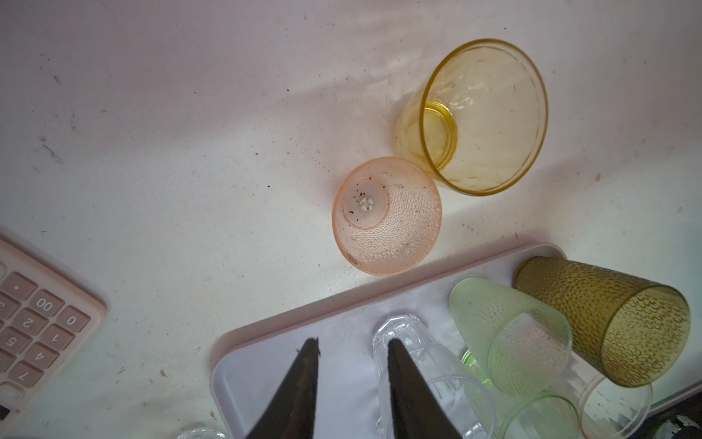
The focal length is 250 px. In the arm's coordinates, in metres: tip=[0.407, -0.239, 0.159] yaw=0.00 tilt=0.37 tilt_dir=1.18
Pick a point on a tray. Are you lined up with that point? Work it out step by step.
Tray: at (249, 372)
Spot straight below the gripper: (328, 253)
Gap right in the image ≈ -0.078 m
Gap up in the image ≈ -0.108 m
Image right, in the arm's axes = (cos(yaw), sin(yaw)) = (cos(0.00), sin(0.00)) = (1.000, 0.000)
Image up, in the arm's axes = (-sin(yaw), cos(yaw)) = (0.000, 1.000)
Move = gap right * image right + gap up * image up = -0.078 * (1.000, 0.000) + (-0.108) * (0.000, 1.000) = (-0.078, -0.108) m
Goal = tip + move = (0.407, -0.239) + (-0.078, -0.108) = (0.329, -0.347) m
Length of the move = sqrt((-0.078)^2 + (-0.108)^2) = 0.133 m
Lined up (within 0.02 m)? 0.133 >= 0.02, so no
